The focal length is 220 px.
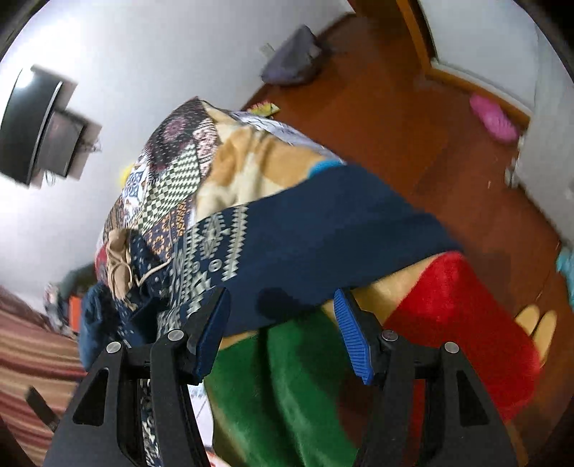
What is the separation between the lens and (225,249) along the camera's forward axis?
19.7cm

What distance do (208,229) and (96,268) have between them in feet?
2.613

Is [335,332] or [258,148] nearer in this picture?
[335,332]

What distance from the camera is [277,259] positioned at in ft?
0.514

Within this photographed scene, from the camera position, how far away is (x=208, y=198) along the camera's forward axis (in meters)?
0.249

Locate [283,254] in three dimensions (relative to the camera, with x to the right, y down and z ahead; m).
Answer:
(0.002, 0.011, 0.159)

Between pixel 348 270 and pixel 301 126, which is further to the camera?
pixel 301 126

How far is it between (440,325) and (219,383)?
146mm

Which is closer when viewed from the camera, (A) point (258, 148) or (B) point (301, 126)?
(A) point (258, 148)

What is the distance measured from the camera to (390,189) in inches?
6.40

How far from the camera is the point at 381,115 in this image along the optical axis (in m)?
0.767

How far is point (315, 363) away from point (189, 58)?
1.521 meters

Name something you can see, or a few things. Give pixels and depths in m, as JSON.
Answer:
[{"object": "blanket", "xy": [448, 323], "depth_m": 0.087}]

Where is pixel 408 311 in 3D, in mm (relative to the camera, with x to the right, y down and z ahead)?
(69, 39, 102)

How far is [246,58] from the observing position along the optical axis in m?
1.087

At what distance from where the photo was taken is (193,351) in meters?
0.067

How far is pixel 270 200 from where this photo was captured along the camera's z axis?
8.08 inches

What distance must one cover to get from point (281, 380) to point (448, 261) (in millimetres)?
129
